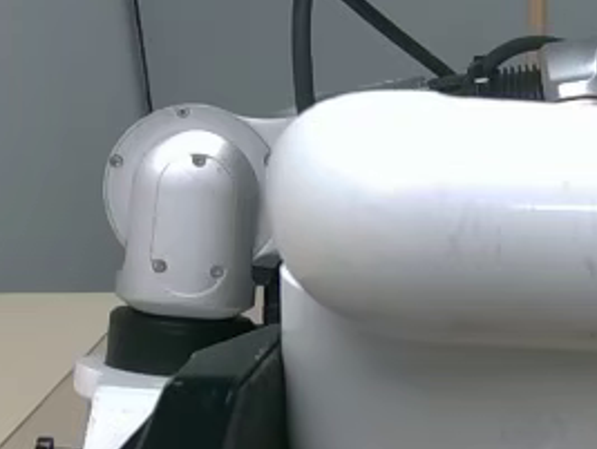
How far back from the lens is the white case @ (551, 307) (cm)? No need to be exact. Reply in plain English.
The estimated depth of the white case @ (551, 307) from the camera is 7 centimetres.
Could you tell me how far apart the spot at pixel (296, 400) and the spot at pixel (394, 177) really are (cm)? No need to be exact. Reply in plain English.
The 3D distance between the spot at pixel (296, 400) and the spot at pixel (394, 177) comes to 3 centimetres.
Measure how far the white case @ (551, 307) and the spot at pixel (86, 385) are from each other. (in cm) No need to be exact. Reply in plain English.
The real-world distance between the white case @ (551, 307) and the spot at pixel (86, 385) is approximately 25 centimetres.
